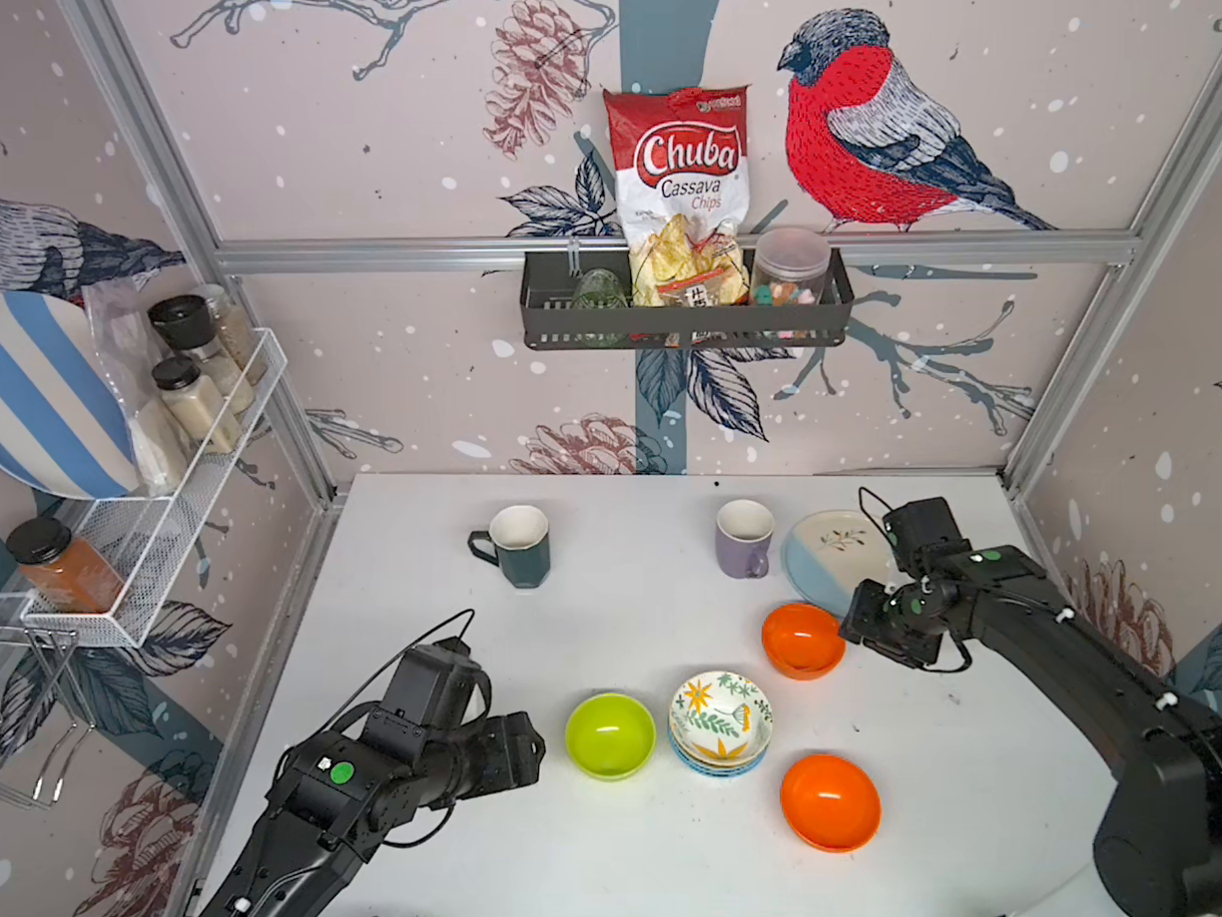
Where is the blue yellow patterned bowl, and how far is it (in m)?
(712, 771), 0.845 m
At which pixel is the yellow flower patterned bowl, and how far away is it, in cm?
(718, 719), 90.3 cm
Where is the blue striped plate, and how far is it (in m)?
(27, 377), 0.676 m
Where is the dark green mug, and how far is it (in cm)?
(517, 542), 102.2 cm
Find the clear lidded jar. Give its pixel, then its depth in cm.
(789, 265), 82.9 cm
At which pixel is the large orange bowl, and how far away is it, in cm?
(830, 802), 85.9 cm
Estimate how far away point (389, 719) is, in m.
0.556
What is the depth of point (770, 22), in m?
0.791
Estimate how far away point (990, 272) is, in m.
1.019
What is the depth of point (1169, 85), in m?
0.823
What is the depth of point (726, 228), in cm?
88.5
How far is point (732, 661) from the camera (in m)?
1.007
